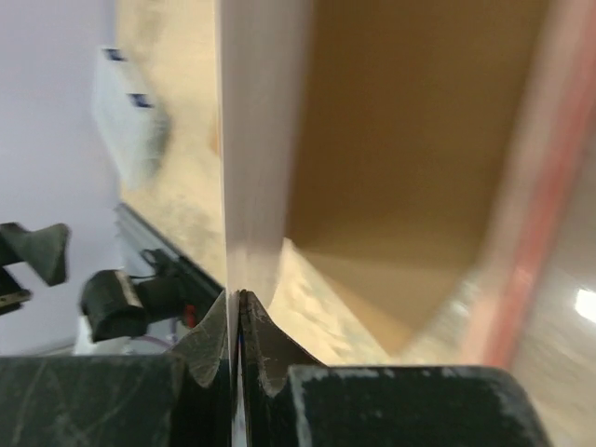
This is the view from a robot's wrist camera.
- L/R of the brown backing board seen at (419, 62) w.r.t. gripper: right
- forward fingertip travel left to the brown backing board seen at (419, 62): 16.5 cm
